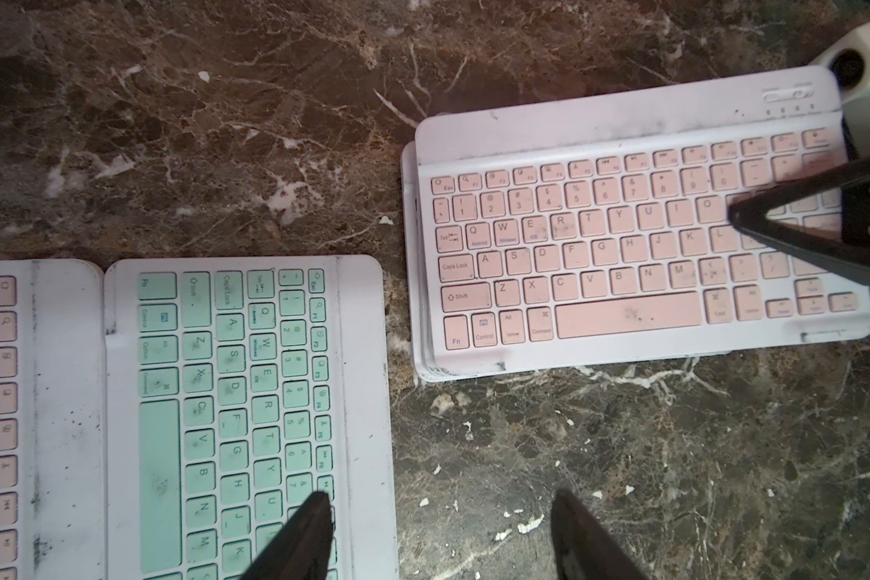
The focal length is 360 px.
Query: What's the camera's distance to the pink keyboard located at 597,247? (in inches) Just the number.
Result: 8
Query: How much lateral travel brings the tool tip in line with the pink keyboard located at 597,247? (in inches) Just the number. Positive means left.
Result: -4
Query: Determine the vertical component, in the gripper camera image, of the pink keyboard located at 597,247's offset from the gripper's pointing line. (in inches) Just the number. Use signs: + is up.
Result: 1
